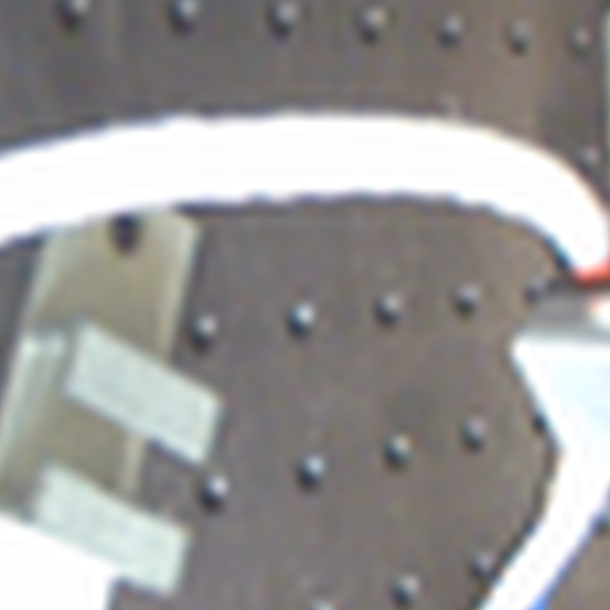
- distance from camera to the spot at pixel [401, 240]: 25.5cm.
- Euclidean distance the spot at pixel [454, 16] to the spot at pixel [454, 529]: 9.3cm.
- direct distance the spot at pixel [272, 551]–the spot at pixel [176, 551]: 4.7cm.
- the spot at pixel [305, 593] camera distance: 23.6cm.
